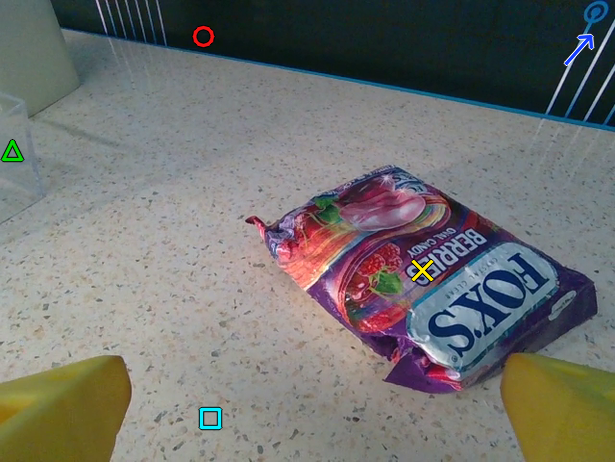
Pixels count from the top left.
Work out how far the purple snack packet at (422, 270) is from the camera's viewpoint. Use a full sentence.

The camera sees the purple snack packet at (422, 270) at a depth of 17.4 centimeters.

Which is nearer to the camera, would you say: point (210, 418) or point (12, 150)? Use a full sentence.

In the depth comparison of point (210, 418) and point (12, 150), the closer one is point (210, 418).

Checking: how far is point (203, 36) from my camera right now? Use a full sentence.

Seen from the camera, point (203, 36) lies at a depth of 49.9 centimeters.

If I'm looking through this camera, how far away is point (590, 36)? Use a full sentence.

Point (590, 36) appears at a camera distance of 34.1 centimeters.

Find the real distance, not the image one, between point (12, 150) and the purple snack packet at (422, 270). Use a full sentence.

As the crow flies, point (12, 150) to the purple snack packet at (422, 270) is 28.1 centimeters.

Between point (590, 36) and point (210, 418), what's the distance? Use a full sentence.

The Euclidean distance from point (590, 36) to point (210, 418) measures 43.6 centimeters.

